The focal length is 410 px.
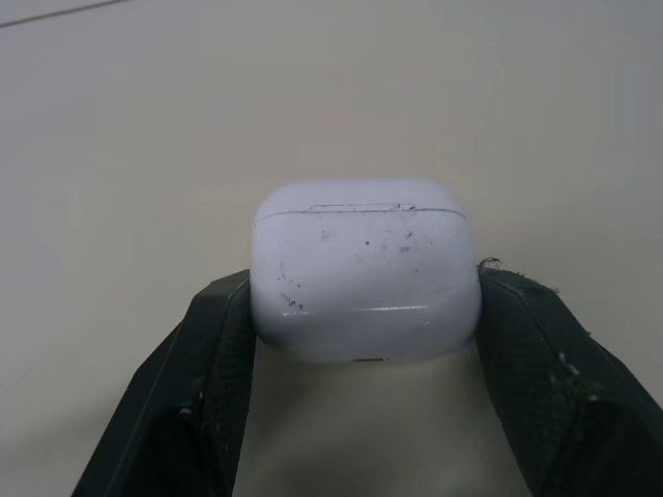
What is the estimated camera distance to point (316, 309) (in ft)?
0.262

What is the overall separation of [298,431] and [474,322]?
4.4 centimetres

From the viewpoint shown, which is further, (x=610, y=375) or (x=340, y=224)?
(x=340, y=224)

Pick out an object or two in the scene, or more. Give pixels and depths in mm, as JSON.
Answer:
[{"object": "white earbud case", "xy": [365, 271], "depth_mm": 81}]

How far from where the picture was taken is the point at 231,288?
0.080 meters

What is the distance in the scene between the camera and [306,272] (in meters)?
0.081

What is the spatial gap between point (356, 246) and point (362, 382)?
0.103ft

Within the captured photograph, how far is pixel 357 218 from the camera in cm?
8.6

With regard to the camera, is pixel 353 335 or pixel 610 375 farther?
pixel 353 335

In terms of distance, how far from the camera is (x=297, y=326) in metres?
0.080

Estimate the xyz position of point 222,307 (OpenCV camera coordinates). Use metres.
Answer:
(-0.020, 0.011, 0.073)

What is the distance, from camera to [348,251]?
3.25 inches

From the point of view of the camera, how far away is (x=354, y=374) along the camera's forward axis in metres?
0.092

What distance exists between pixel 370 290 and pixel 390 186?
0.086 ft

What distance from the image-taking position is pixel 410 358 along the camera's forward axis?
0.089m

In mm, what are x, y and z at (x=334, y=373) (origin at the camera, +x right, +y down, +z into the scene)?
(0, 28, 92)
